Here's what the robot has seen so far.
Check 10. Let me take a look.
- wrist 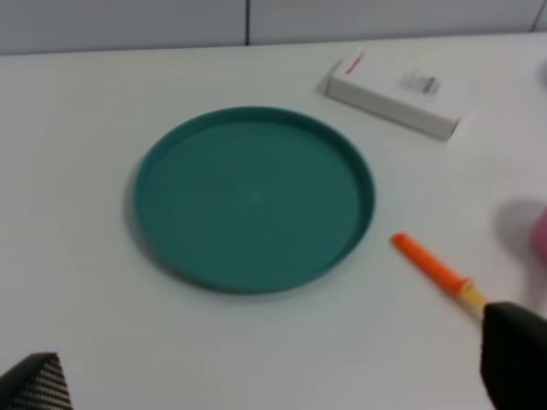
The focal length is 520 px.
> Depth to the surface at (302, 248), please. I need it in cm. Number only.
46.8
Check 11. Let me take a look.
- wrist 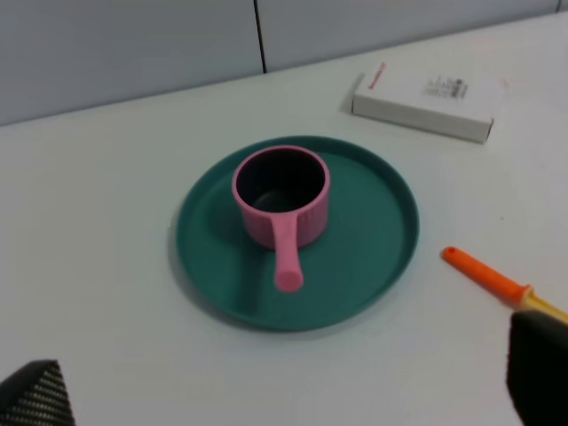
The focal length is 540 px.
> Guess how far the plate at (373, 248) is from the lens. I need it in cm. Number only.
49.5
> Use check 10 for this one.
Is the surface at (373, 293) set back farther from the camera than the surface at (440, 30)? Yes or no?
no
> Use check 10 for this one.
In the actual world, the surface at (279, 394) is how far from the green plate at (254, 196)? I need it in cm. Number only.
19.3
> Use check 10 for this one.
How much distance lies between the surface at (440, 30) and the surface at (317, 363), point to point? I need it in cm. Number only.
51.5
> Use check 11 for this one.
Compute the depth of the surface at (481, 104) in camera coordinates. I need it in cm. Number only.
57.9
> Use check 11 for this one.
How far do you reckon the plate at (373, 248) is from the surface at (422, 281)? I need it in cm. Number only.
5.3
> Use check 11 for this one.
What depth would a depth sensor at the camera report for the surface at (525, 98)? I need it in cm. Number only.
62.2
